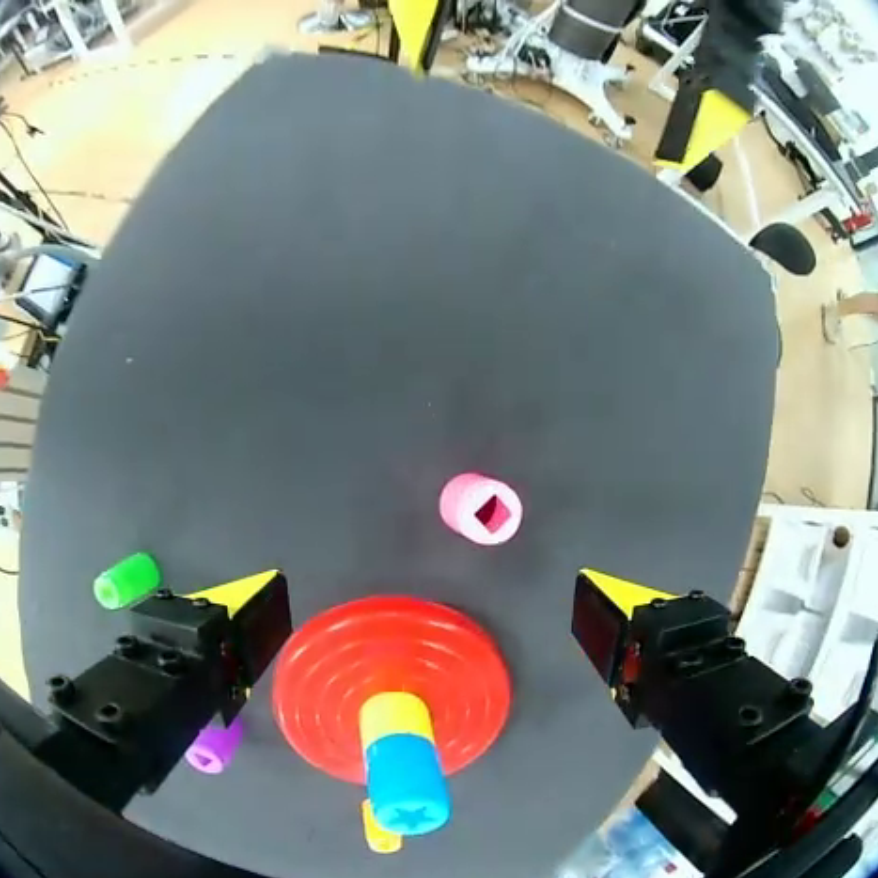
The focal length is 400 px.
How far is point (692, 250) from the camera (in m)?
0.31
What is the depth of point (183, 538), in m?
0.22
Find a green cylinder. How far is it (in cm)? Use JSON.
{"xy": [132, 578], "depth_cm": 18.6}
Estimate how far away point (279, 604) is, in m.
0.10
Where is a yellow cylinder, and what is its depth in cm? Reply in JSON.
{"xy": [390, 713], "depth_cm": 19.9}
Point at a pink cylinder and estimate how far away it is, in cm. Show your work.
Position in the image: (478, 506)
Edges: (466, 536), (494, 480)
Apparent span = sqrt((494 - 466)**2 + (536 - 480)**2) = 63 px
Real span ~ 3.4 cm
Distance from the camera = focal length * real span / apparent span = 400 * 3.4 / 63 = 21.6 cm
